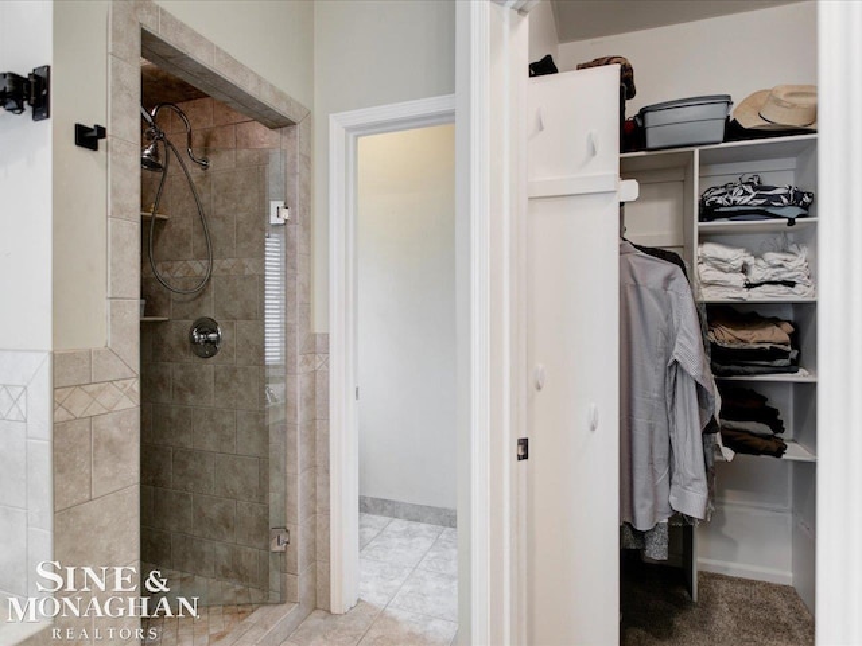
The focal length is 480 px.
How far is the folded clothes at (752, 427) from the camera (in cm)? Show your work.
Edge pixels: (720, 422), (783, 432)
Actual size ≈ 29.1 cm
Size in the image = √((783 - 720)² + (432 - 422)²) = 64 px
Distance from the camera = focal length × actual size / size in the image = 480 × 29.1 / 64 = 218.2 cm
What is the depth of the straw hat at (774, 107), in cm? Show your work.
Edge pixels: (732, 111), (817, 111)
Actual size ≈ 36.6 cm
Size in the image = 817 - 732 = 85 px
Distance from the camera = focal length × actual size / size in the image = 480 × 36.6 / 85 = 206.7 cm
